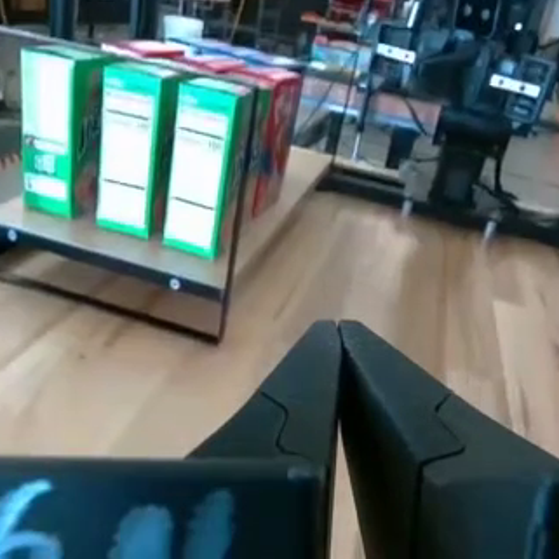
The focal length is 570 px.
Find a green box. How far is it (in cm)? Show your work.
Location: (138, 86)
Edge pixels: (119, 230), (146, 65)
Size in pixels = sqrt((146 - 119)**2 + (230 - 65)**2) = 167 px
Real size ~ 12.2 cm
Depth = focal length * real size / size in pixels = 570 * 12.2 / 167 = 41.6 cm
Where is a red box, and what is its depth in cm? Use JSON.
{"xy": [284, 80], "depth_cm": 47.2}
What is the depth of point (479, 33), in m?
0.546
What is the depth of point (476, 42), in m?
0.533
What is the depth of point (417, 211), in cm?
73.5
